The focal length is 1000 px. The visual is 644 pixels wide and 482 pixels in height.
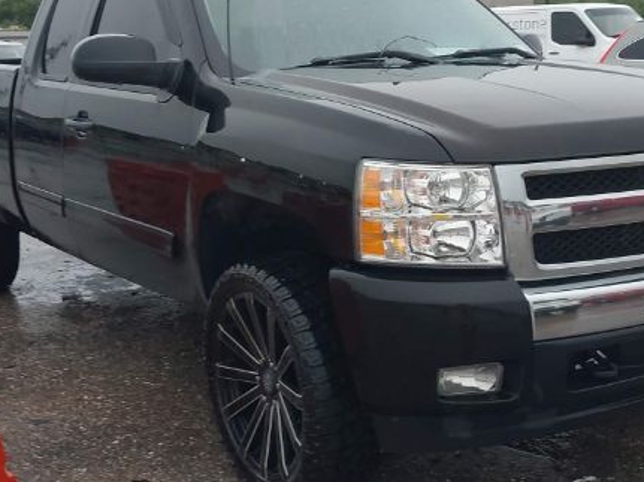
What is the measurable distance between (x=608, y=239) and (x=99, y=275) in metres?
4.45

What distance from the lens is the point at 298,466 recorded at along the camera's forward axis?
10.2 feet

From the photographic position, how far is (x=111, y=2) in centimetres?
451

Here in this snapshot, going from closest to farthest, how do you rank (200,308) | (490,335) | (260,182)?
1. (490,335)
2. (260,182)
3. (200,308)

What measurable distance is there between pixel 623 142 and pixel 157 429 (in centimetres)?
220

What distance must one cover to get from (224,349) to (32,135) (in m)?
1.95

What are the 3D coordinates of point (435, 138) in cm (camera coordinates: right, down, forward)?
(32, -29, 276)

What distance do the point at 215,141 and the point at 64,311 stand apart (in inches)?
107

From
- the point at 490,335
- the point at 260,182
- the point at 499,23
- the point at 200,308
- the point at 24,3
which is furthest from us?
the point at 24,3

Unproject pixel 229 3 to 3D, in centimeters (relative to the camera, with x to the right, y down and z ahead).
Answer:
(-36, -93, 389)

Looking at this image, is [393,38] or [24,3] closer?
[393,38]

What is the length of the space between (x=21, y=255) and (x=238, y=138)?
4.47 m

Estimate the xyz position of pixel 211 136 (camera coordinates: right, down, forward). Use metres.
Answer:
(-0.38, -0.36, 3.47)

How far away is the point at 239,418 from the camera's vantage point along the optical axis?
3.54 meters

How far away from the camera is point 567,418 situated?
2.85 meters

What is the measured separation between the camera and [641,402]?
2.96 meters

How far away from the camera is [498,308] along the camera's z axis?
2.69m

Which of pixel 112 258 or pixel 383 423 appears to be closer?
pixel 383 423

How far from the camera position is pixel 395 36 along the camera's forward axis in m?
4.05

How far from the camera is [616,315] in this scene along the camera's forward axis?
2.80m

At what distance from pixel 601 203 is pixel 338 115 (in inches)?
32.2

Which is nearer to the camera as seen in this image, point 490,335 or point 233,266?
point 490,335

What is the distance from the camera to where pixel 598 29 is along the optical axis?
15886 mm
